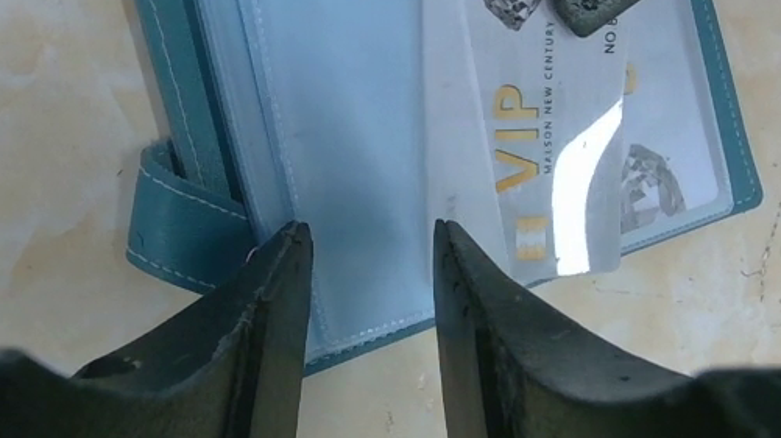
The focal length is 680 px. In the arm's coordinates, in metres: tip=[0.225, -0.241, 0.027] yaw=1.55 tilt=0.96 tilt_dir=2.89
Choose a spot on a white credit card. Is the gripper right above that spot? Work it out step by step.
White credit card: pixel (521, 81)
Going straight down, the gripper lands at: (358, 236)
Offset right in the image ≈ 0.042 m
Offset up in the image ≈ 0.038 m
Image right, in the arm's axes = (cos(yaw), sin(yaw)) = (cos(1.55), sin(1.55)) = (0.021, 1.000)
Image up, in the arm's axes = (-sin(yaw), cos(yaw)) = (-1.000, 0.021)
Move = offset right * image right + offset up * image up = 0.042 * (0.021, 1.000) + 0.038 * (-1.000, 0.021) = (-0.037, 0.043) m
Goal = tip + move = (0.225, -0.241) + (-0.037, 0.043) = (0.188, -0.198) m
Length of the move = sqrt((-0.037)^2 + 0.043^2) = 0.057 m
Lined up (within 0.02 m)? 0.057 >= 0.02, so no
